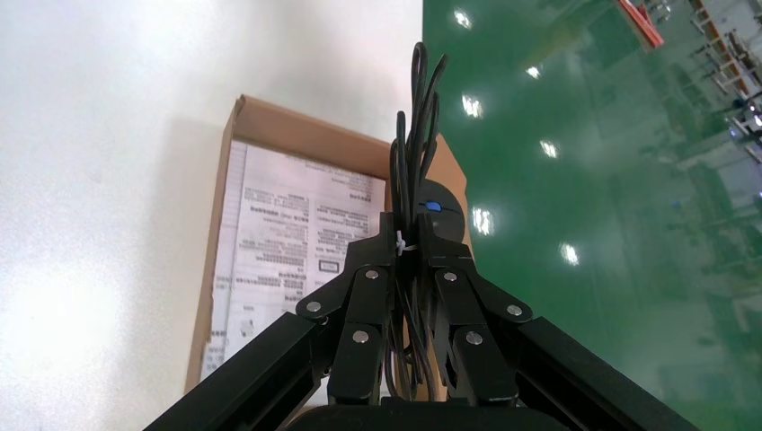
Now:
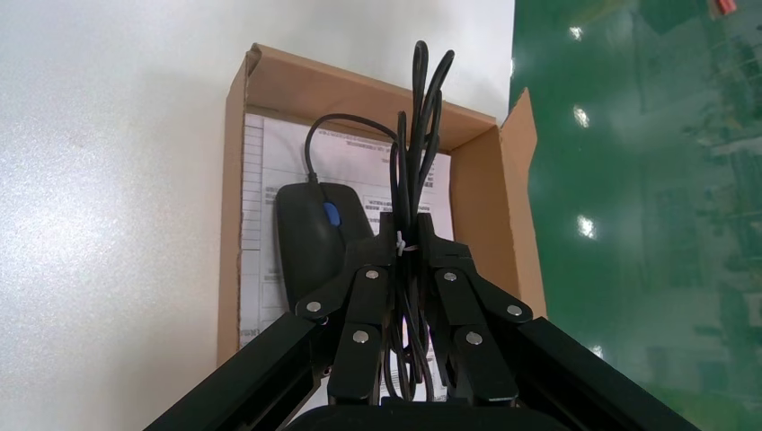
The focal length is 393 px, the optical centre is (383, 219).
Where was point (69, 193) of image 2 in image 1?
[92, 215]
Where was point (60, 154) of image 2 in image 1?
[85, 191]
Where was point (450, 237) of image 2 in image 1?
hidden
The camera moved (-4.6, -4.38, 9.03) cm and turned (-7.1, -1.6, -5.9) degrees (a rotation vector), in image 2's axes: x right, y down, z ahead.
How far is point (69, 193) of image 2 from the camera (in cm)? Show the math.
Match in image 1: (92, 215)
Lens distortion: small
Without the rotation = (92, 215) rotated by (7.1, 1.6, 5.9) degrees = (109, 137)
Disparity in y = 137 - 193 = -56 px
Pixels from centre = 137 - 219 = -82 px
Depth = (focal length * move down - pixels from centre * move ahead) / disparity = (393 * (-4.38) - (-82) * 9.03) / (-56) = (-1721.34 - (-740.46)) / (-56) = -980.88 / (-56) = 17.5 cm
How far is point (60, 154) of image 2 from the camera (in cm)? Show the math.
Match in image 1: (85, 191)
Lens distortion: small
Without the rotation = (85, 191) rotated by (7.1, 1.6, 5.9) degrees = (103, 112)
Disparity in x = 103 - 60 = 43 px
Pixels from centre = 103 - 383 = -280 px
Depth = (focal length * move right - pixels from centre * move ahead) / disparity = (393 * (-4.6) - (-280) * 9.03) / 43 = (-1807.8 - (-2528.4)) / 43 = 720.6 / 43 = 16.8 cm
